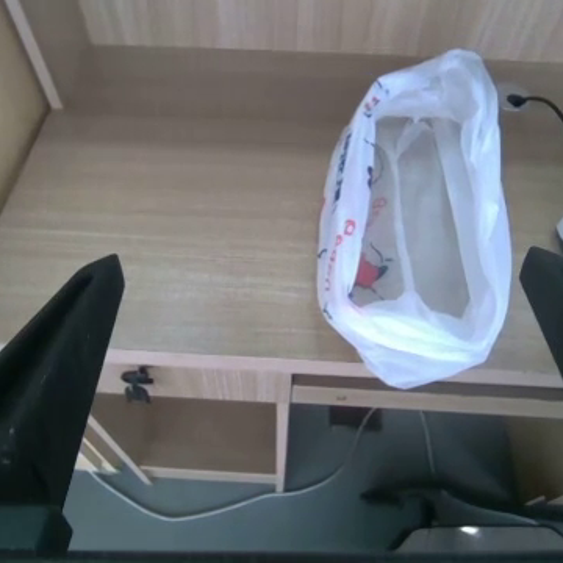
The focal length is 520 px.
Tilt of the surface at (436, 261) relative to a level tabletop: 7°
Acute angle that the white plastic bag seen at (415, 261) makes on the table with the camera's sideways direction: 82°
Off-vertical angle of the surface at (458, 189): 10°
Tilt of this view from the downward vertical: 35°
